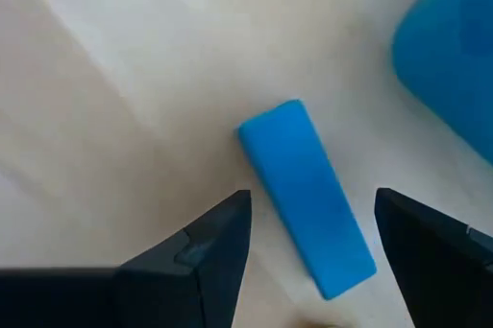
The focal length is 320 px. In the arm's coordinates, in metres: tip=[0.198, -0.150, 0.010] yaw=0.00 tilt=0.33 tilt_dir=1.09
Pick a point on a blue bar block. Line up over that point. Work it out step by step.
Blue bar block: pixel (306, 213)
Where the gripper would land: (303, 201)
Gap right in the picture ≈ 0.002 m
Gap up in the picture ≈ -0.005 m
Picture right, in the arm's axes = (cos(yaw), sin(yaw)) = (cos(0.00), sin(0.00)) = (1.000, 0.000)
Picture up, in the arm's axes = (-sin(yaw), cos(yaw)) = (0.000, 1.000)
Move = gap right × picture right + gap up × picture up = 0.002 × (1.000, 0.000) + (-0.005) × (0.000, 1.000) = (0.002, -0.005) m
Target = tip + move = (0.198, -0.150) + (0.002, -0.005) = (0.200, -0.155) m
Length of the move = √(0.002² + (-0.005)²) = 0.005 m
Lined up before the move (within 0.02 m)? 0.005 < 0.02, so yes
